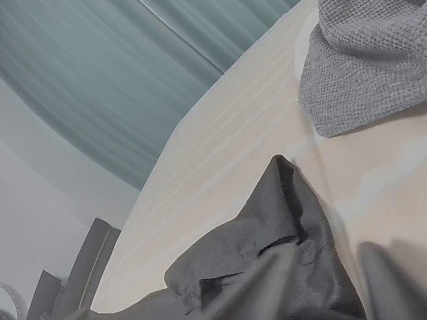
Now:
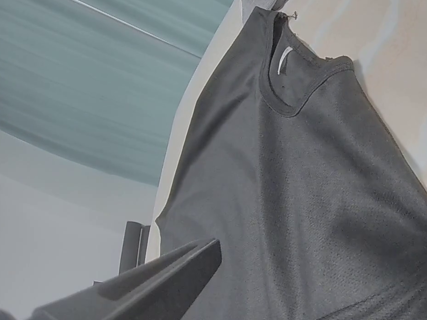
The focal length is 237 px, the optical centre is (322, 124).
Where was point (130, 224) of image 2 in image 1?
[98, 221]
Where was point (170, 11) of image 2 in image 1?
[202, 12]
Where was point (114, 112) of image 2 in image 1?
[113, 101]
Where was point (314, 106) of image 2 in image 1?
out of view
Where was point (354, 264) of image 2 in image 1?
out of view
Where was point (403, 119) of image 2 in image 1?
out of view
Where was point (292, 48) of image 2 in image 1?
out of view
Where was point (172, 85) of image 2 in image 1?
[182, 93]
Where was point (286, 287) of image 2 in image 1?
out of view
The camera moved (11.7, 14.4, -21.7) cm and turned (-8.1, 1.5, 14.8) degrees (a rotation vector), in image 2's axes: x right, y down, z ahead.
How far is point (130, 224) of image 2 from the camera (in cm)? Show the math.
In image 1: (98, 221)
Lens distortion: too large to triangulate
Estimated depth ≈ 178.9 cm
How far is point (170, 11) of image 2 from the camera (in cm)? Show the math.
In image 1: (202, 12)
Lens distortion: too large to triangulate
Estimated depth ≈ 131.1 cm
